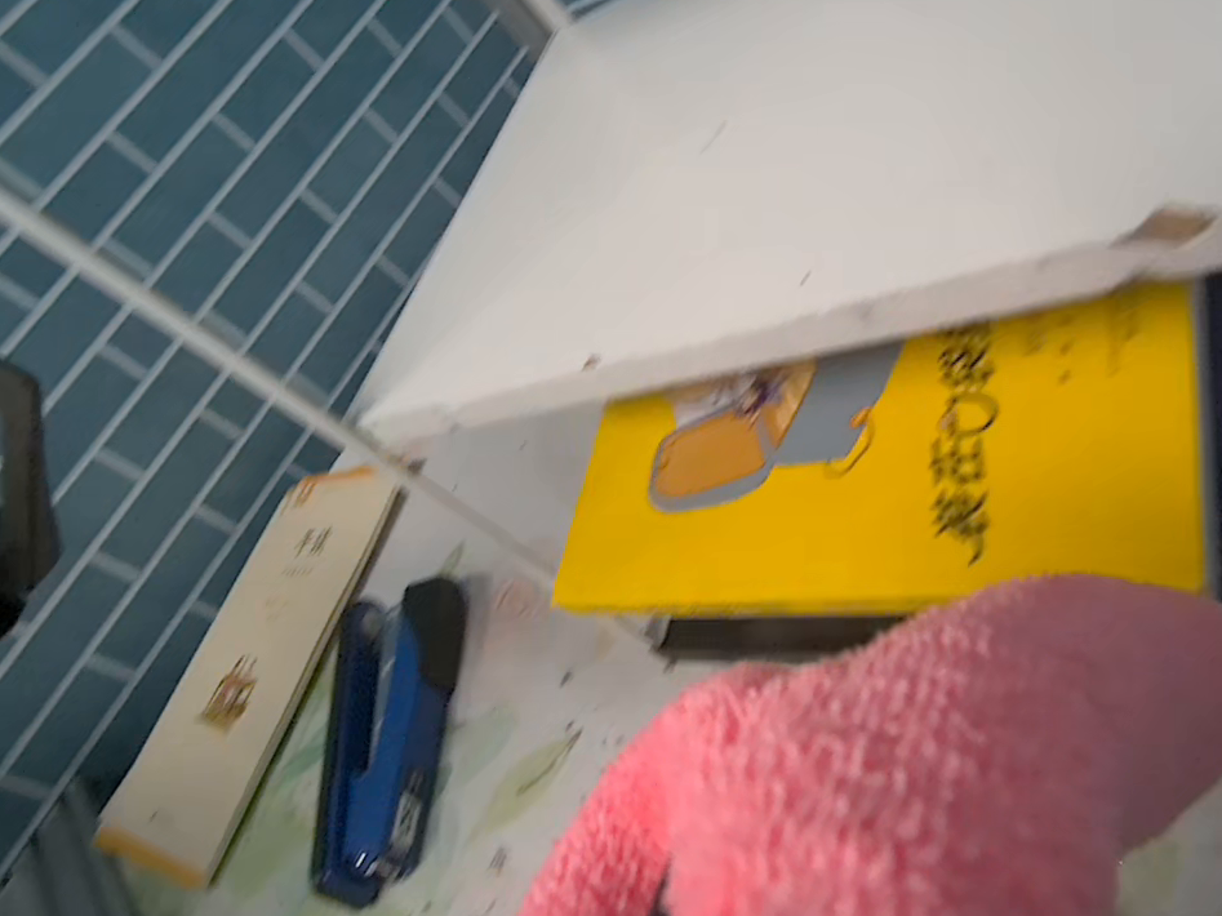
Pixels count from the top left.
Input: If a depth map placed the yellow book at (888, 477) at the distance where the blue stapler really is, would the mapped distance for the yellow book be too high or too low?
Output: too high
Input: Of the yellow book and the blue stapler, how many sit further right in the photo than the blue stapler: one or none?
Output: one
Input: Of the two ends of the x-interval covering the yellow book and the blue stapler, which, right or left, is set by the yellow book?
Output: right
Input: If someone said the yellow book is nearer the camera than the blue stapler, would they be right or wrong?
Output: right
